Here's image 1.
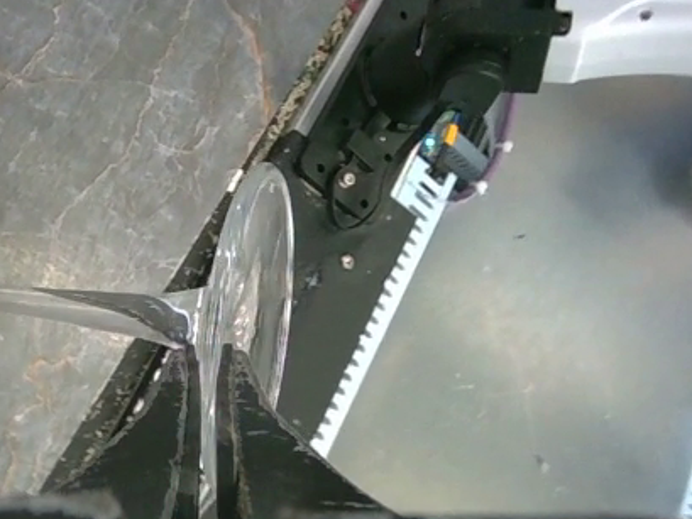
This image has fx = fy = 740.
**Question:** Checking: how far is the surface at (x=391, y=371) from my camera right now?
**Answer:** 0.508 m

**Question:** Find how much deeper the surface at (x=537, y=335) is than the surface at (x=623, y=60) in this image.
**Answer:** 0.180 m

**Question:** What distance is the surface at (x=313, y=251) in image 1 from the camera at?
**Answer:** 0.481 m

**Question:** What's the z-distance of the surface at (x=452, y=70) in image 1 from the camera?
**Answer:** 0.423 m

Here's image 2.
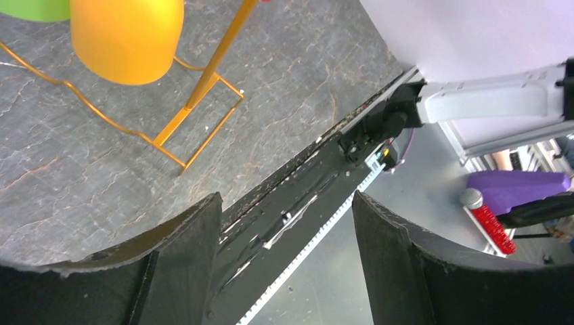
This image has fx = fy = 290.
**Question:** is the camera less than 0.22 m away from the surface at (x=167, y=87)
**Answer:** nope

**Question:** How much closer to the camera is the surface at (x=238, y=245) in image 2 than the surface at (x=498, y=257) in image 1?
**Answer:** 0.122 m

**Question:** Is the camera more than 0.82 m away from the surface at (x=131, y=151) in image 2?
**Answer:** nope

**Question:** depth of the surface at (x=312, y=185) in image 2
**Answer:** 0.549 m

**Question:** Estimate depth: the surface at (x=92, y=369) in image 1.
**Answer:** 0.392 m

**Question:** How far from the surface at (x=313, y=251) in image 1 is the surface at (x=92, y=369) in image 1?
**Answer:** 0.163 m

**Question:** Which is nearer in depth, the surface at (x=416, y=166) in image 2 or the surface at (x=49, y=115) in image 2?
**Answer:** the surface at (x=49, y=115) in image 2

